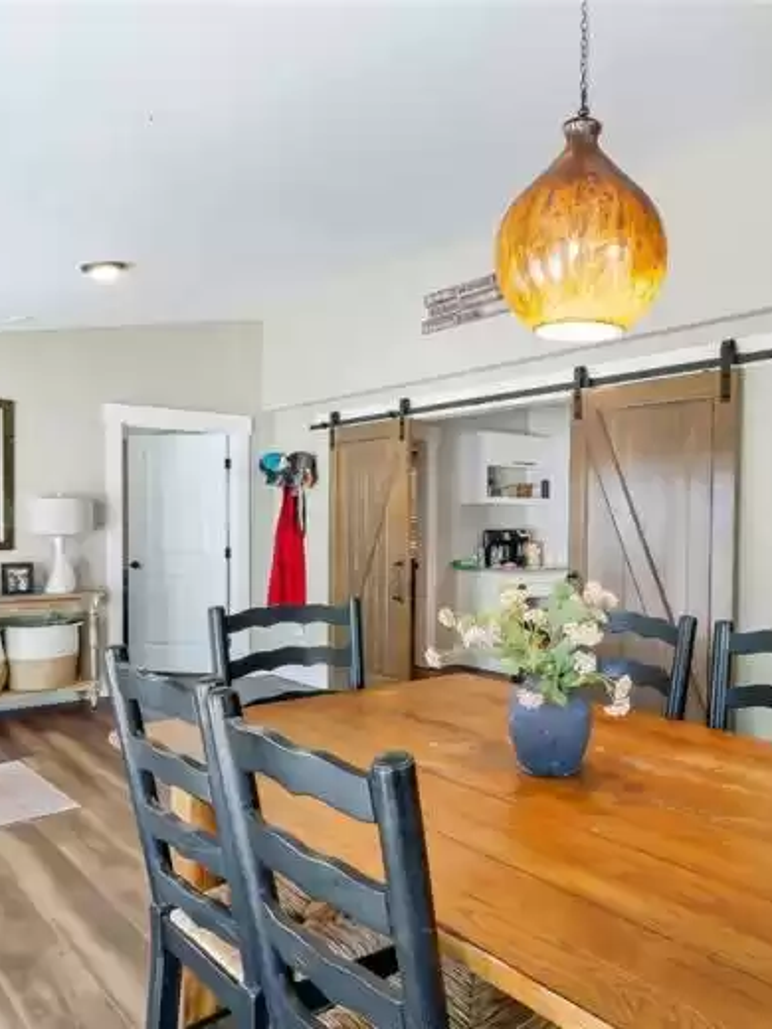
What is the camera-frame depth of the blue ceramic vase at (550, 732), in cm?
166.1
